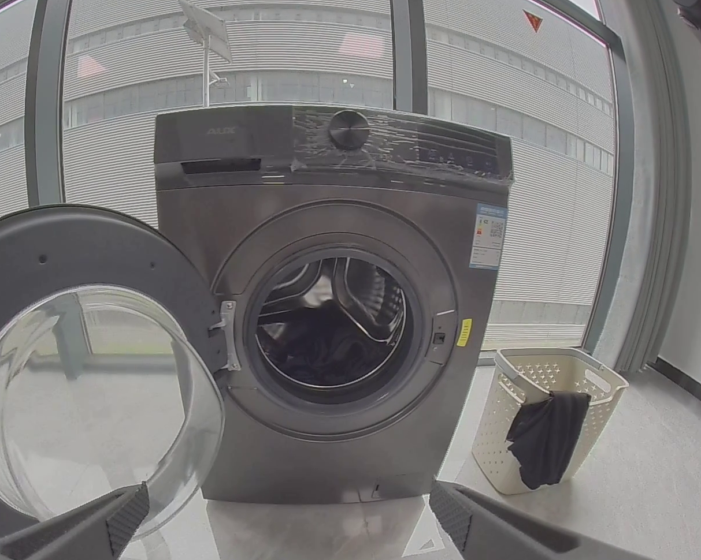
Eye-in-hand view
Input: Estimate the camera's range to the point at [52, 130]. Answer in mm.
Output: 806
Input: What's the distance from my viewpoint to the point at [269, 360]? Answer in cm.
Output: 56.6
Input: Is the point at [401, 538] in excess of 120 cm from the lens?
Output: No
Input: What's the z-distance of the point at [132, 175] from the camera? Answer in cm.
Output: 99.9
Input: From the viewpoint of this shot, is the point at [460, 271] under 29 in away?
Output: Yes
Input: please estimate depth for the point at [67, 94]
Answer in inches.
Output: 32.9
